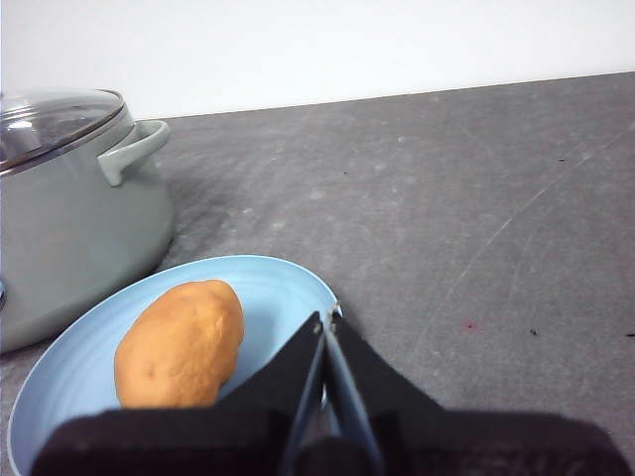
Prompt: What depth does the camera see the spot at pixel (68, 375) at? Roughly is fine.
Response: 29 cm

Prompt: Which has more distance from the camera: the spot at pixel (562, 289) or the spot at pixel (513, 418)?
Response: the spot at pixel (562, 289)

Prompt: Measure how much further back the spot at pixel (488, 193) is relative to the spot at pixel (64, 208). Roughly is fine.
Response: 11 cm

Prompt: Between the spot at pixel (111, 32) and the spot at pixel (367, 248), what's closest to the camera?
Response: the spot at pixel (367, 248)

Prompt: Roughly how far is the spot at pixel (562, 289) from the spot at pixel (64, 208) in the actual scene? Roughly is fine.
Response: 34 cm

